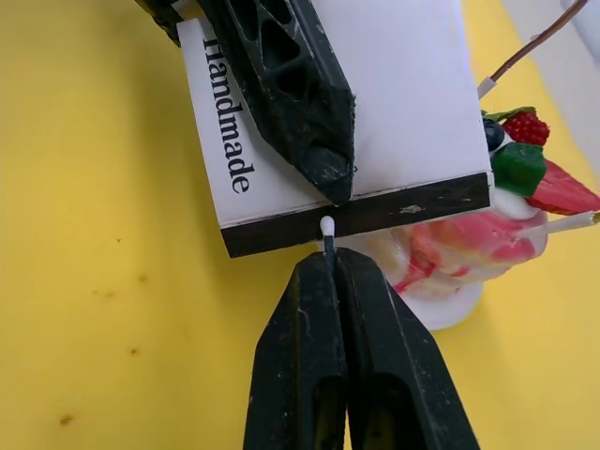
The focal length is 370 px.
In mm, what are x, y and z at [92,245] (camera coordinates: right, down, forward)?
(-84, 10, 145)

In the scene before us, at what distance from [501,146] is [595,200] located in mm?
46

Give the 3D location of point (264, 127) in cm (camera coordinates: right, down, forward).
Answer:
(-1.0, -2.8, 10.6)

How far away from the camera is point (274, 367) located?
0.203 feet

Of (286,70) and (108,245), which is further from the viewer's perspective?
(108,245)

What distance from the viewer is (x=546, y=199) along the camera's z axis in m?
0.144

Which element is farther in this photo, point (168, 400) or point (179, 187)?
point (179, 187)

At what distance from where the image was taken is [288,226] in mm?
112

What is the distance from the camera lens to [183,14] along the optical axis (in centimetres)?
11.7

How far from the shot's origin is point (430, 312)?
185mm

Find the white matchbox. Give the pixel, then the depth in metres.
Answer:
[394,94], 0.108 metres

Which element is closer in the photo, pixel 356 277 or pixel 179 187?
pixel 356 277

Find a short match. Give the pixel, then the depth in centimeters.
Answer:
(327, 229), 10.7 centimeters

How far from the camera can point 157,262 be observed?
15.3 centimetres

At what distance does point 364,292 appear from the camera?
2.92 inches

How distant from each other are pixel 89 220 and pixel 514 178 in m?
0.171

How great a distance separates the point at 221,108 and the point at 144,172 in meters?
0.073

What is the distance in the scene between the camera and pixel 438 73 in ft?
0.354

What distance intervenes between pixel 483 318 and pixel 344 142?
183 mm
